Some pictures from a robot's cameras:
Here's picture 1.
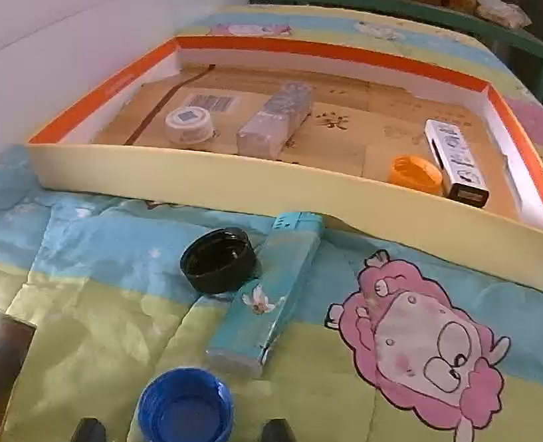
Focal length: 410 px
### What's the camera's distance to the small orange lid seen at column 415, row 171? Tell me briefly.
Close to 22.8 cm.

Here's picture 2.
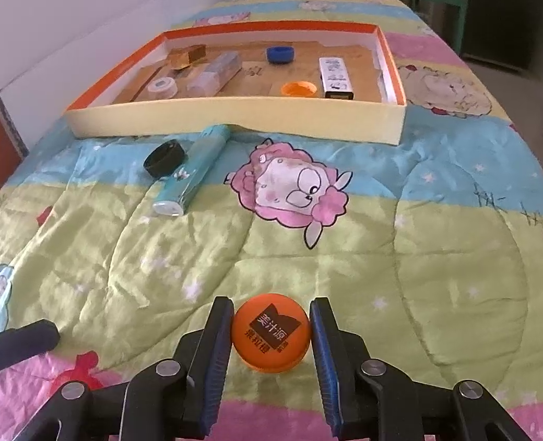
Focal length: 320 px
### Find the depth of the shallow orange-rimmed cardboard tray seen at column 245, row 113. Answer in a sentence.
It's roughly 22.3 cm from the lens.

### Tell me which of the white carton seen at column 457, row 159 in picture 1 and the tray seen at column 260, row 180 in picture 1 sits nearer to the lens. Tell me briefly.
The tray, it seems.

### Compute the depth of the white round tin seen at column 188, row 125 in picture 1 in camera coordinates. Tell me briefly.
Depth: 24.9 cm.

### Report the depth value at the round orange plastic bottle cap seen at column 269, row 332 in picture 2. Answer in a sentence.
I'd estimate 11.2 cm.

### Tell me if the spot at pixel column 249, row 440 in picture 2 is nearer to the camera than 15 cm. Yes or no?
Yes

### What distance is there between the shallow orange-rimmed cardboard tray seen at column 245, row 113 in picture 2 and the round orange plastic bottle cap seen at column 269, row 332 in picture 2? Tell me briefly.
16.3 cm or so.

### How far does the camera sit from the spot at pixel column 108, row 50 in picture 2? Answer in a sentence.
Its depth is about 39.4 cm.

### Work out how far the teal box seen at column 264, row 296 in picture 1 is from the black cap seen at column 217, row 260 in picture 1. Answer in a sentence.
That's roughly 2.9 cm.

